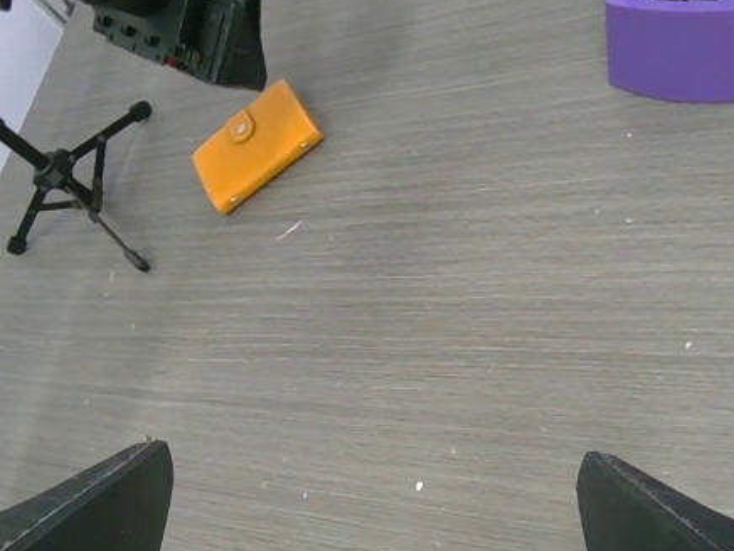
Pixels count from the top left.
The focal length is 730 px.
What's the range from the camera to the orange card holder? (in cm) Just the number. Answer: 59.3
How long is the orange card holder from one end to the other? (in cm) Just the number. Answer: 10.3
